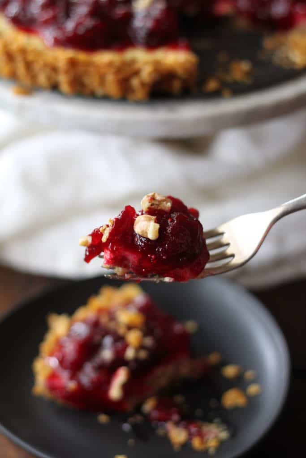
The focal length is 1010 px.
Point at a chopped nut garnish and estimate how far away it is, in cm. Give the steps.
Position in the image: (118, 383)
Endpoints: (112, 400), (125, 366)
Span in pixels = √((125 − 112)² + (400 − 366)²) = 36 px
Real span ≈ 1.8 cm
Distance from the camera = focal length × real span / span in pixels = 1010 × 1.8 / 36 = 50.5 cm
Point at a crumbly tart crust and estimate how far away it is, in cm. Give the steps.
Position in the image: (65, 323)
Endpoints: (33, 370), (131, 284)
Span in pixels = √((131 − 33)² + (370 − 284)²) = 130 px
Real span ≈ 7.1 cm
Distance from the camera = focal length × real span / span in pixels = 1010 × 7.1 / 130 = 55.2 cm
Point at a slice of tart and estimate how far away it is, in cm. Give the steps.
Position in the image: (113, 352)
Endpoints: (33, 367), (188, 337)
Span in pixels = √((188 − 33)² + (367 − 337)²) = 158 px
Real span ≈ 8.2 cm
Distance from the camera = focal length × real span / span in pixels = 1010 × 8.2 / 158 = 52.4 cm
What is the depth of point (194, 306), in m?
0.572
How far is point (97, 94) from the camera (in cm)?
62.0
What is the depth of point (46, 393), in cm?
52.1
